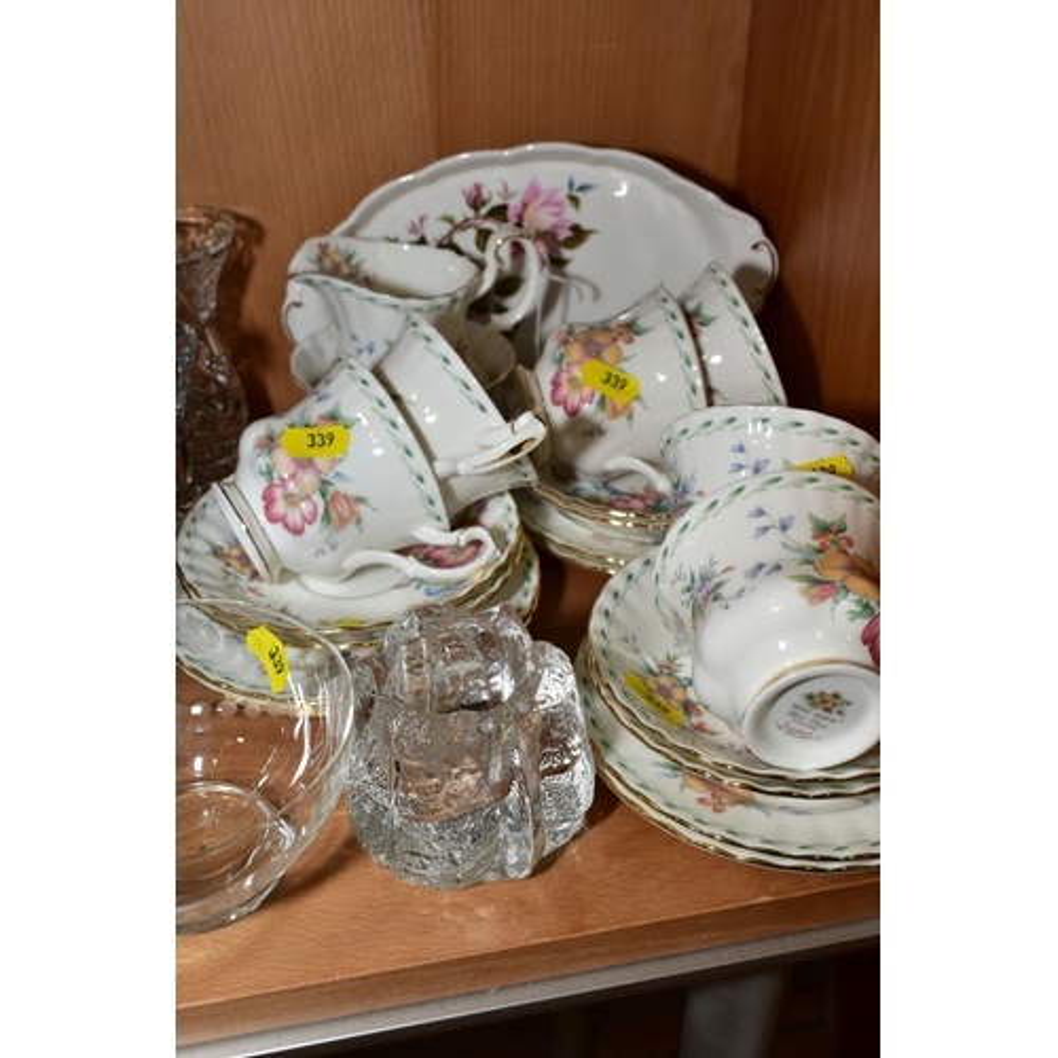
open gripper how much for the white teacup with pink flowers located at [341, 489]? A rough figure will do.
roughly 9 cm

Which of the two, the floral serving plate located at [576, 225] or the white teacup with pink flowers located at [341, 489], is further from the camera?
The floral serving plate is more distant.

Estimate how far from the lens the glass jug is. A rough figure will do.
Approximately 83 cm.

